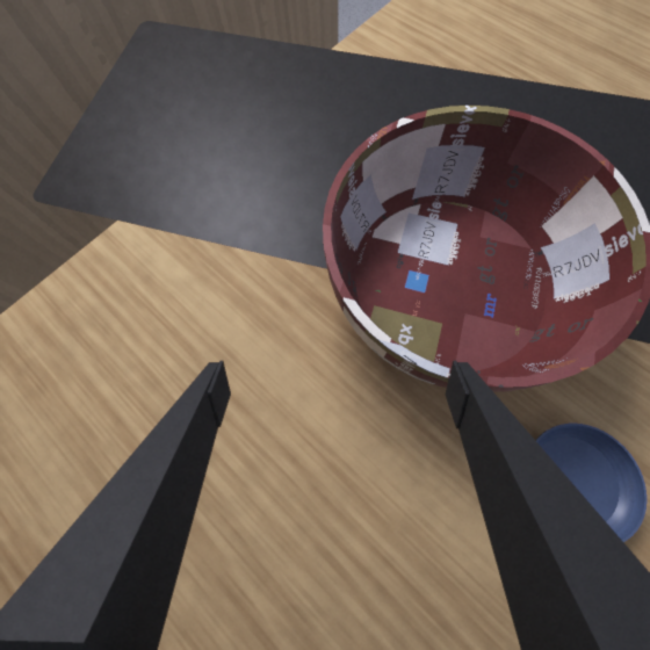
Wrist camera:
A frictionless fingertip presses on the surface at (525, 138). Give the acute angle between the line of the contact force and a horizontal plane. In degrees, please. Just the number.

3

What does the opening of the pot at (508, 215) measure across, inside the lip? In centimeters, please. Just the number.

16.6

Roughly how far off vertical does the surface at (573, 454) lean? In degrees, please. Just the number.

90

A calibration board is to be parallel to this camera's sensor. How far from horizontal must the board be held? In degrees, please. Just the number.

19

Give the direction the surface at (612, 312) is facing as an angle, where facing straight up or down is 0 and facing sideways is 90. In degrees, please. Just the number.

85

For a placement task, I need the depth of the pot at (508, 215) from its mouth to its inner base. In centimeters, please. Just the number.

6.6

